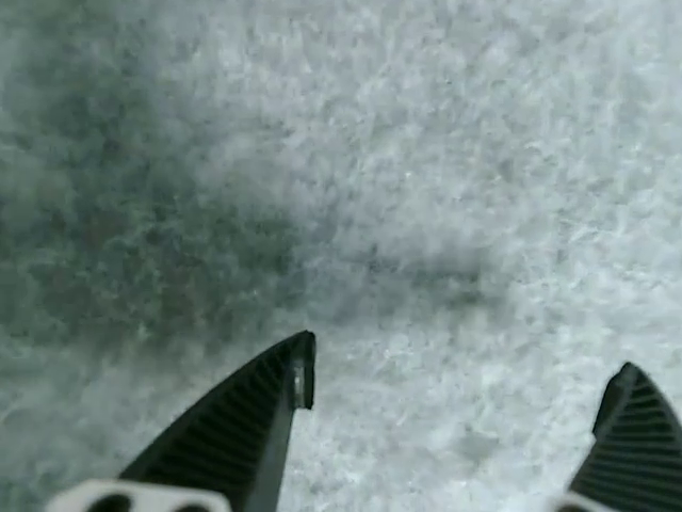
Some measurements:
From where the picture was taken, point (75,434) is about 13 cm away.
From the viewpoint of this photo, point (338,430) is 14 cm away.
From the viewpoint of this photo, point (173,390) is 13 cm away.
